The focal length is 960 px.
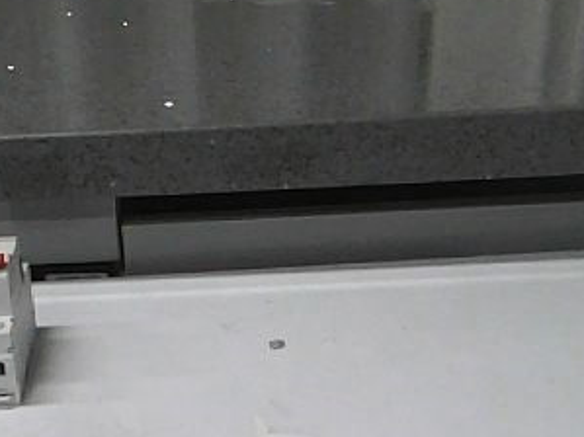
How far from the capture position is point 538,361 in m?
0.497

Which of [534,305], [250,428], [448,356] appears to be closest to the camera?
[250,428]

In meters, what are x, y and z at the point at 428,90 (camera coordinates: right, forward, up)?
(0.078, 0.587, 0.074)

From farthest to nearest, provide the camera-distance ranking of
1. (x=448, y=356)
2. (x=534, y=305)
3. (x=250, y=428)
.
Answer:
1. (x=534, y=305)
2. (x=448, y=356)
3. (x=250, y=428)

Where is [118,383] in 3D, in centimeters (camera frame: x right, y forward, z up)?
(-8.7, 47.3, -8.3)

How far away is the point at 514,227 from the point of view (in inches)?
23.81

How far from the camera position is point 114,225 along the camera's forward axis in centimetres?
56.7

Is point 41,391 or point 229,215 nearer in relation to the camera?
point 41,391

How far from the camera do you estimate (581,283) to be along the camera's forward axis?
1.885 ft

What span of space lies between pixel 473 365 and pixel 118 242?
219mm

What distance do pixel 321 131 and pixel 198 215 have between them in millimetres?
95

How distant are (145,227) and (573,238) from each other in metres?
0.258

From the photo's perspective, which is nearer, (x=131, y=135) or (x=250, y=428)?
(x=250, y=428)

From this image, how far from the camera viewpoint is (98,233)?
0.567m

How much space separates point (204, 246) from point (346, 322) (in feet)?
0.350

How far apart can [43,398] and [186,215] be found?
0.163m

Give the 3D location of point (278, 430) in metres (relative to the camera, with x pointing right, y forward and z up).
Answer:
(-0.006, 0.440, -0.097)

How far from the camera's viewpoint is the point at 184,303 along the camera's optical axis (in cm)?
55.0

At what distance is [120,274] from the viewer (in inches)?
23.07

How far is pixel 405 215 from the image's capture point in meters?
0.592

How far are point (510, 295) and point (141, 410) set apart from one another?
227 millimetres

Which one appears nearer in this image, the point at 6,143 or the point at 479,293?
the point at 6,143

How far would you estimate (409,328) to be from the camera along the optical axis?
0.526 meters
